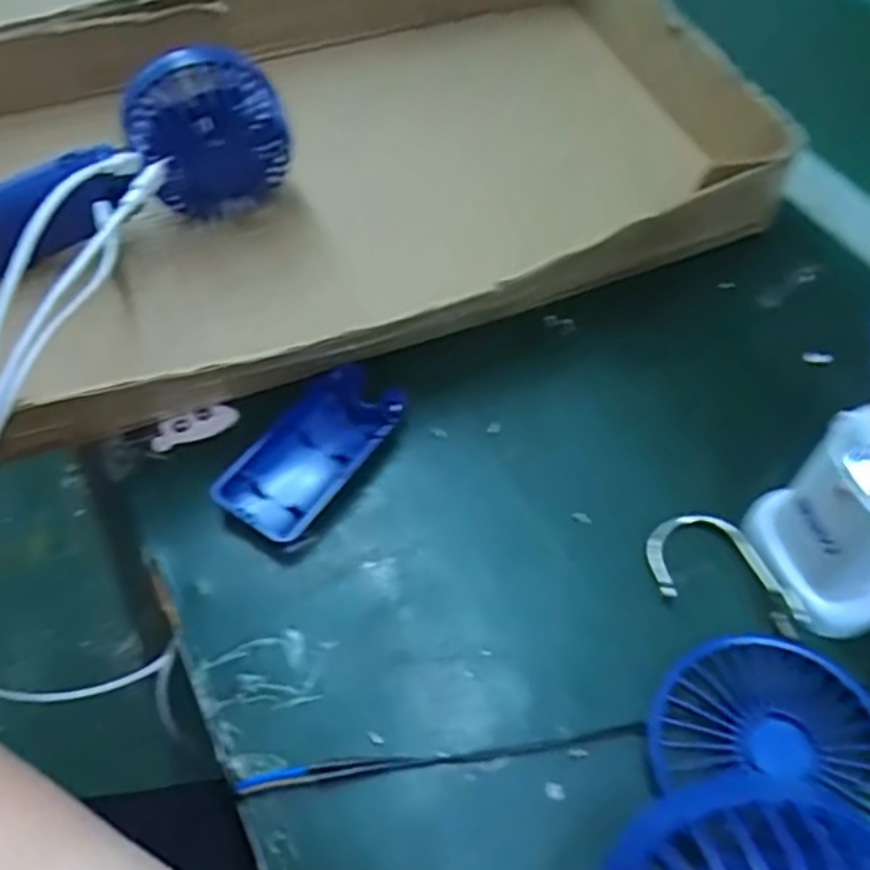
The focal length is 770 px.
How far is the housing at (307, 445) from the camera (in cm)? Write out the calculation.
Edges: (361, 368), (232, 517)
Real size ≈ 9.3 cm
Size in the image = √((361 − 232)² + (517 − 368)²) = 197 px
Depth = focal length × real size ÷ size in the image = 770 × 9.3 ÷ 197 = 36.4 cm
